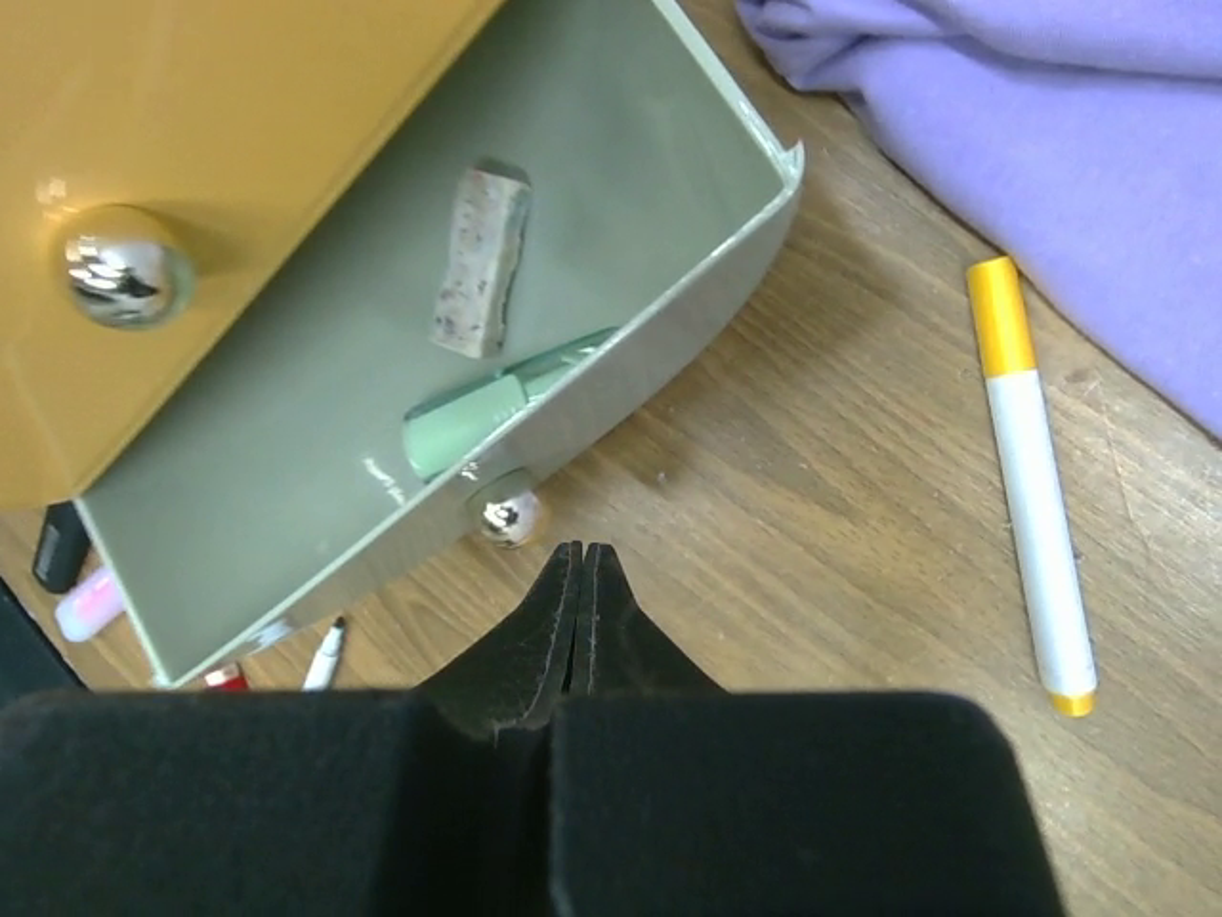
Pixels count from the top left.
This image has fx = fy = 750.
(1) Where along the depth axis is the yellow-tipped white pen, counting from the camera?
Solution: 7.7 in
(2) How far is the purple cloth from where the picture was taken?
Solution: 7.0 in
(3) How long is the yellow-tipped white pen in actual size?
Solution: 4.8 in
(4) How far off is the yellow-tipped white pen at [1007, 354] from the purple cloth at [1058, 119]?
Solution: 2.2 in
